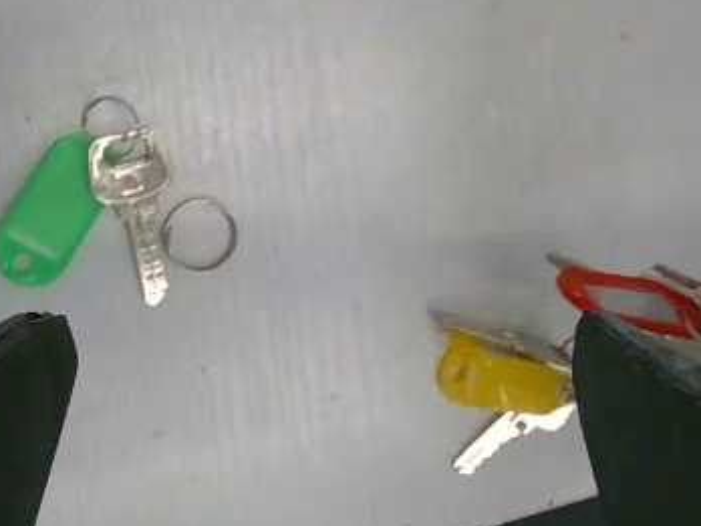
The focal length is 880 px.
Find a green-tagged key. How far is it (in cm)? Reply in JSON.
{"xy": [39, 234], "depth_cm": 25.5}
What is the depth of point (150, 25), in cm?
26.4
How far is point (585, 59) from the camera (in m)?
0.317
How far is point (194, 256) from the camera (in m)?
0.275
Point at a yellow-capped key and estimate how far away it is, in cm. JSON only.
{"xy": [494, 379], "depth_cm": 30.4}
